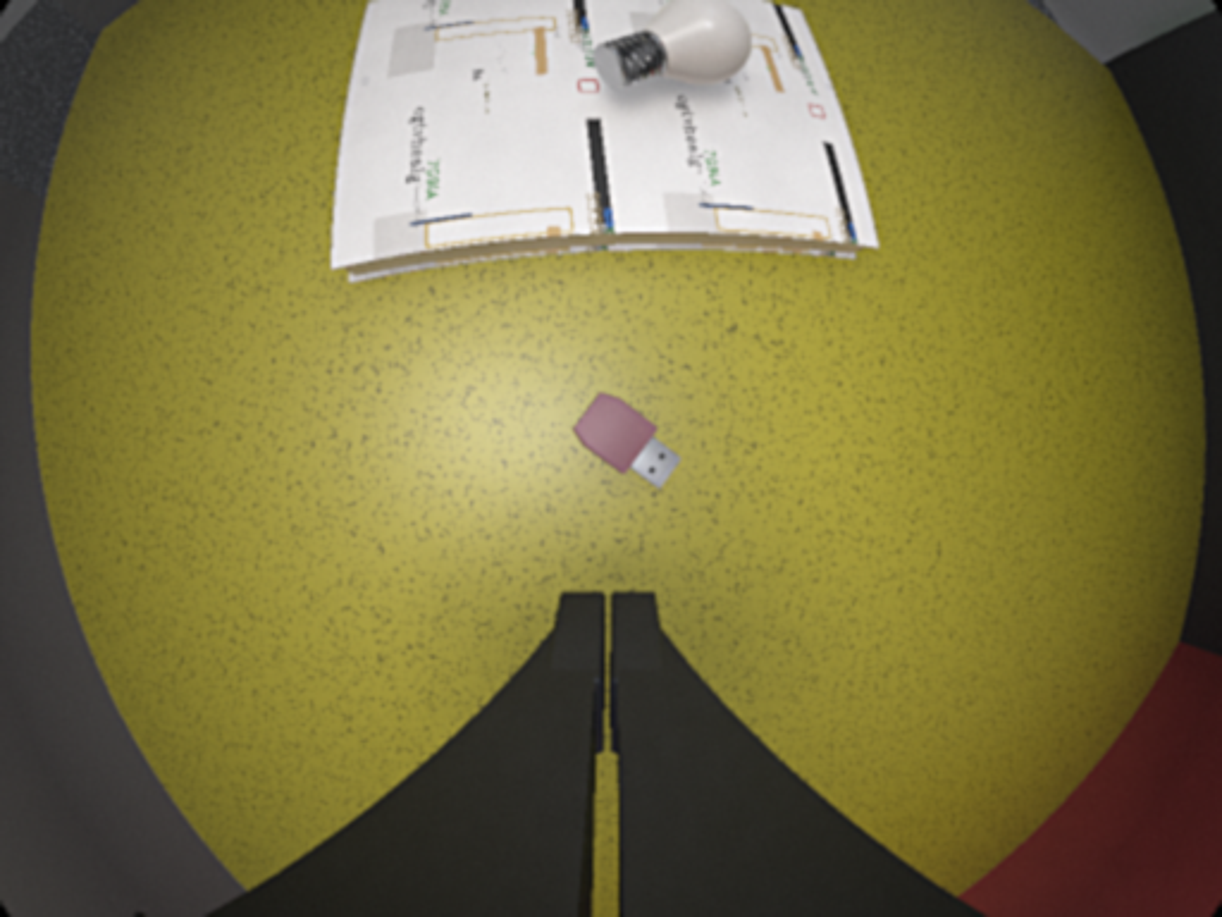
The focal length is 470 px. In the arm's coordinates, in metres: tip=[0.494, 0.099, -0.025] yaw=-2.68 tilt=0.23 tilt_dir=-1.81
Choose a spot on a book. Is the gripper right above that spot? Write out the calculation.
Book: pixel (581, 151)
Going straight down, the gripper lands at: (586, 564)
Offset right in the image ≈ -0.003 m
Offset up in the image ≈ 0.132 m
Image right, in the arm's axes = (cos(yaw), sin(yaw)) = (cos(-2.68), sin(-2.68)) = (-0.895, -0.445)
Image up, in the arm's axes = (-sin(yaw), cos(yaw)) = (0.445, -0.895)
Move = offset right × image right + offset up × image up = -0.003 × (-0.895, -0.445) + 0.132 × (0.445, -0.895) = (0.061, -0.117) m
New position = tip + move = (0.494, 0.099) + (0.061, -0.117) = (0.555, -0.018) m
Distance to move = √(0.061² + (-0.117)²) = 0.132 m
Lined up (within 0.02 m)? 0.132 ≥ 0.02, so no
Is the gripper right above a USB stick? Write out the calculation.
USB stick: pixel (624, 440)
Going straight down, the gripper lands at: (586, 564)
Offset right in the image ≈ 0.011 m
Offset up in the image ≈ 0.040 m
Image right, in the arm's axes = (cos(yaw), sin(yaw)) = (cos(-2.68), sin(-2.68)) = (-0.895, -0.445)
Image up, in the arm's axes = (-sin(yaw), cos(yaw)) = (0.445, -0.895)
Move = offset right × image right + offset up × image up = 0.011 × (-0.895, -0.445) + 0.040 × (0.445, -0.895) = (0.008, -0.041) m
New position = tip + move = (0.494, 0.099) + (0.008, -0.041) = (0.502, 0.058) m
Distance to move = √(0.008² + (-0.041)²) = 0.042 m
Lined up (within 0.02 m)? 0.042 ≥ 0.02, so no
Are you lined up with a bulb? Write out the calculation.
Bulb: pixel (679, 46)
Going straight down, the gripper lands at: (586, 564)
Offset right in the image ≈ 0.023 m
Offset up in the image ≈ 0.161 m
Image right, in the arm's axes = (cos(yaw), sin(yaw)) = (cos(-2.68), sin(-2.68)) = (-0.895, -0.445)
Image up, in the arm's axes = (-sin(yaw), cos(yaw)) = (0.445, -0.895)
Move = offset right × image right + offset up × image up = 0.023 × (-0.895, -0.445) + 0.161 × (0.445, -0.895) = (0.051, -0.154) m
New position = tip + move = (0.494, 0.099) + (0.051, -0.154) = (0.545, -0.055) m
Distance to move = √(0.051² + (-0.154)²) = 0.162 m
Lined up (within 0.02 m)? 0.162 ≥ 0.02, so no
